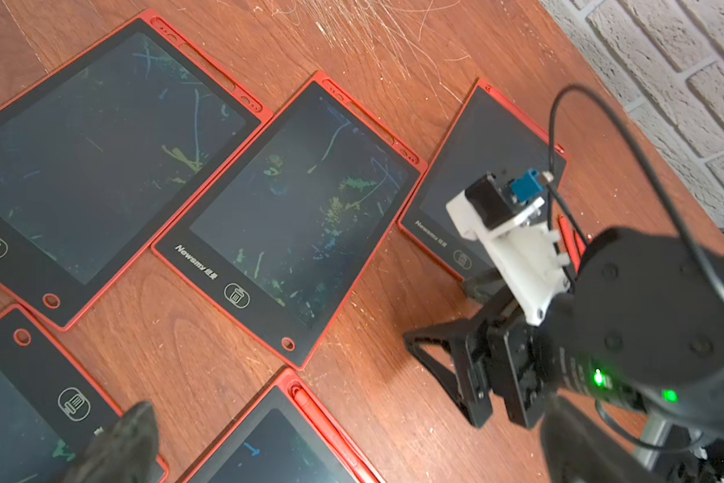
What three-part shift, in the hand's frame, reaches the stylus at (x=309, y=409) (centimeters)?
Answer:
left by 3.3, down by 18.0 and forward by 12.7
